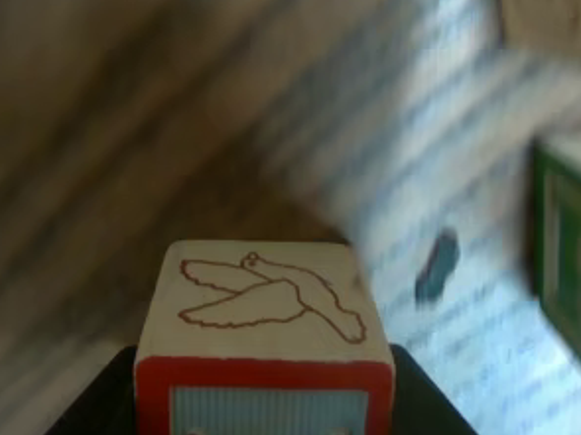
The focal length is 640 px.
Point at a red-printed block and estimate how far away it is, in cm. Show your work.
Position in the image: (264, 367)
Edges: (136, 373), (392, 373)
Span in the image = 392 − 136 = 256 px
Real span ≈ 2.9 cm
Depth = focal length × real span ÷ span in the image = 640 × 2.9 ÷ 256 = 7.2 cm
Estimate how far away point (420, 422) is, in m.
0.07
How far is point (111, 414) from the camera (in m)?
0.07
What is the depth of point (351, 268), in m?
0.09
